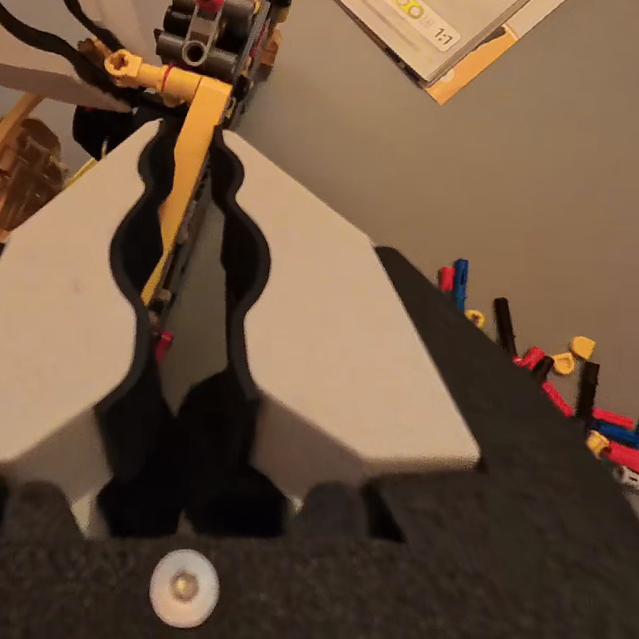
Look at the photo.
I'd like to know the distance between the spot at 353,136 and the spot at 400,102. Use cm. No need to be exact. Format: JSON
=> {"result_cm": 3}
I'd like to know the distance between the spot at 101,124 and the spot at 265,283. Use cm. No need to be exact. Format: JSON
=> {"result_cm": 10}
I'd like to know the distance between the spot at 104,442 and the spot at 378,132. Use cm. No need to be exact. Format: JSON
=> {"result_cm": 23}
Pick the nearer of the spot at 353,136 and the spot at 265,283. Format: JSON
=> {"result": "spot at 265,283"}
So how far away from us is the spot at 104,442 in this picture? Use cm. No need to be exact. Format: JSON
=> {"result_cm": 7}
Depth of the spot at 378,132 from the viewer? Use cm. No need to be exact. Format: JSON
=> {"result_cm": 26}
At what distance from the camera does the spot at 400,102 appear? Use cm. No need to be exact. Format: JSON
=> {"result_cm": 27}
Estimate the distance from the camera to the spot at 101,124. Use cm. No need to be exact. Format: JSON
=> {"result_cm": 15}
